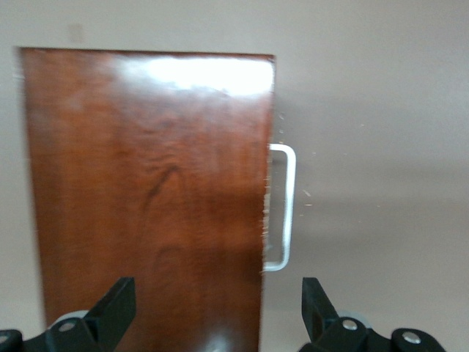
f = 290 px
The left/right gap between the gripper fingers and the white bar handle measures 0.101 meters to the right.
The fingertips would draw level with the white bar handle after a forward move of 0.358 meters.
